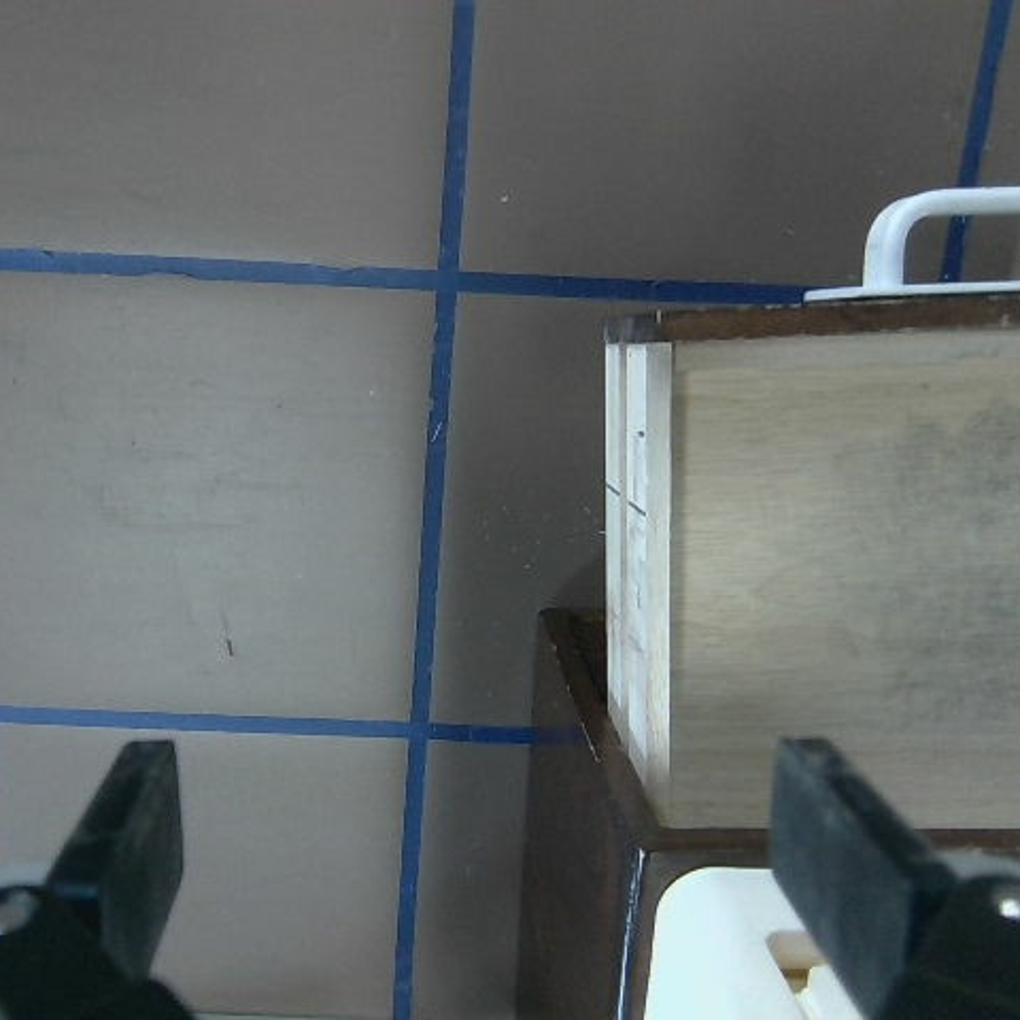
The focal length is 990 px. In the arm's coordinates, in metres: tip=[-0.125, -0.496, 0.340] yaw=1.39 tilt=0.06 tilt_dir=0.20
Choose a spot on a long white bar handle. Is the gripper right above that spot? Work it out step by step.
Long white bar handle: at (885, 253)
Going straight down, the gripper lands at: (427, 409)
Error right in the image ≈ 0.146 m
Error up in the image ≈ 0.072 m
Image right, in the arm's axes = (cos(yaw), sin(yaw)) = (cos(1.39), sin(1.39)) = (0.180, 0.984)
Image up, in the arm's axes = (-sin(yaw), cos(yaw)) = (-0.984, 0.180)
Move = error right × image right + error up × image up = 0.146 × (0.180, 0.984) + 0.072 × (-0.984, 0.180) = (-0.045, 0.157) m
New position = tip + move = (-0.125, -0.496) + (-0.045, 0.157) = (-0.170, -0.339) m
Distance to move = √((-0.045)² + 0.157²) = 0.163 m
Lined up (within 0.02 m)? 0.163 ≥ 0.02, so no
